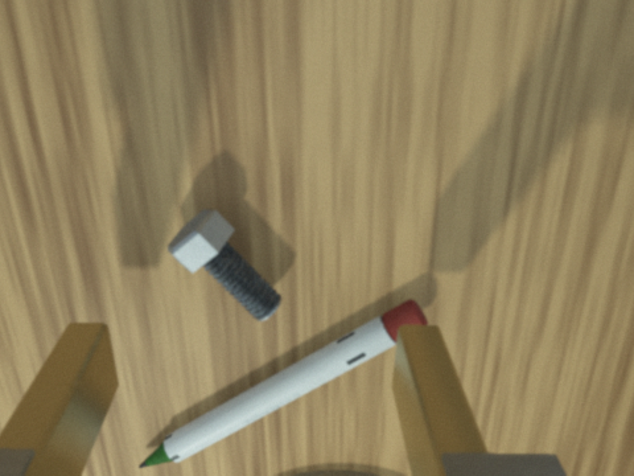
Checking the pen at [288, 384] against the spot at [505, 95], the one with less depth is the spot at [505, 95].
Checking the bolt at [223, 262] against the spot at [318, 324], the one with less depth is the bolt at [223, 262].
Checking the spot at [536, 36] against the spot at [598, 221], the one with less depth is the spot at [536, 36].
From where the picture was taken, the spot at [593, 39] is about 132 millimetres away.
The actual distance between the spot at [505, 95] and the pen at [288, 384] is close to 99 millimetres.
The distance separating the spot at [536, 36] and the bolt at [223, 262] is roughly 93 millimetres.
